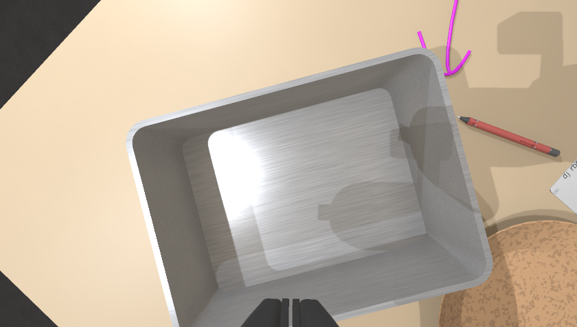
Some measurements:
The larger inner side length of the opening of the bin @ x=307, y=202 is 229 mm.
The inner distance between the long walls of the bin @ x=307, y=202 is 169 mm.
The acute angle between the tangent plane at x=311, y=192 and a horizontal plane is 0°.
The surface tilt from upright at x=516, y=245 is 60°.
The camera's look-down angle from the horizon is 89°.
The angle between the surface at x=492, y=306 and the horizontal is 0°.
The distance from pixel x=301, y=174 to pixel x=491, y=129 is 203 mm.
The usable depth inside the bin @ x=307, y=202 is 98 mm.
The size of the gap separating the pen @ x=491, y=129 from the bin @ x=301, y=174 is 57 mm.
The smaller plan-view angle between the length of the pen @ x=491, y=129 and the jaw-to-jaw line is 20°.
